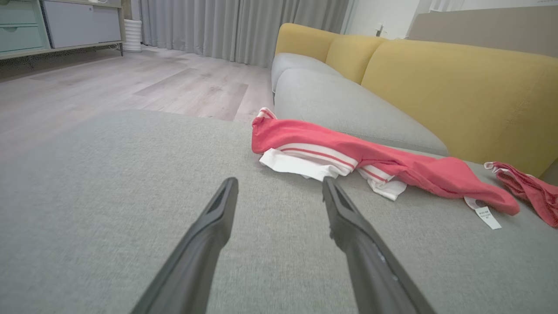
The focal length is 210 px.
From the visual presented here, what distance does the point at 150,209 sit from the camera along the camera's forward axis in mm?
212

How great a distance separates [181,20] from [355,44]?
281.4cm

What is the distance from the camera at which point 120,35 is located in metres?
2.26

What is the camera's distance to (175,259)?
0.06m

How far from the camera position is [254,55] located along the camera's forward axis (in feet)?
11.32

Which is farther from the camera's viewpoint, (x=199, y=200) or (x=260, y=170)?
(x=260, y=170)

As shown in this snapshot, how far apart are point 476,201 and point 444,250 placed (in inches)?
6.25

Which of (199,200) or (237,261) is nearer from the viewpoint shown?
(237,261)

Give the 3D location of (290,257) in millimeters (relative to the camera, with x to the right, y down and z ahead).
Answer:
(10, 85, 196)

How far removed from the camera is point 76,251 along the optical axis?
0.17m

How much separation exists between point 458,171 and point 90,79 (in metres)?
2.22

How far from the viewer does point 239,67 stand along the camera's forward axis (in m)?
3.09

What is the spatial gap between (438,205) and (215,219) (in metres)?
0.34

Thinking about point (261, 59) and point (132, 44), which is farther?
point (261, 59)

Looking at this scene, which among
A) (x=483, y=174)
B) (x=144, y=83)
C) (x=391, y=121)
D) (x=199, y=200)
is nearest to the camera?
(x=199, y=200)

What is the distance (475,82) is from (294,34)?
90.77 inches

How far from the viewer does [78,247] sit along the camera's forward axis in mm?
169

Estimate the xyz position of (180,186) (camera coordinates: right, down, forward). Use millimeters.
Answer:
(-114, 24, 244)

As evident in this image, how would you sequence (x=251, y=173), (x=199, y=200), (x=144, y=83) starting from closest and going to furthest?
(x=199, y=200) → (x=251, y=173) → (x=144, y=83)

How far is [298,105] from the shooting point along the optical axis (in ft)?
2.59

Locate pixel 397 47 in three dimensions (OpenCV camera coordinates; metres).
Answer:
(0.705, -0.705, 1.239)

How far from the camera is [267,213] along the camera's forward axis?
0.764 feet

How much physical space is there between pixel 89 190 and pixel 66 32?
2.31 metres
